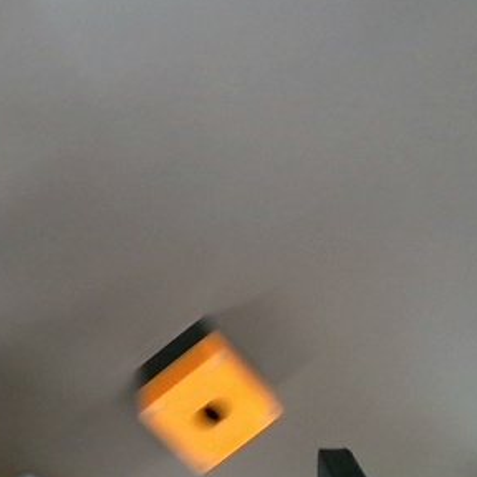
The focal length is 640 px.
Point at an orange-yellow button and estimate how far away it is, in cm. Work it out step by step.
Pixel: (206, 401)
Endpoints: (161, 352), (241, 445)
Size in the image = √((241 − 161)² + (445 − 352)²) = 123 px
True size ≈ 9.6 cm
Depth = focal length × true size ÷ size in the image = 640 × 9.6 ÷ 123 = 50.0 cm
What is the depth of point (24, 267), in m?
0.50
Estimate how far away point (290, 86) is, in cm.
48.2
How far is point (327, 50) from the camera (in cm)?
47.7
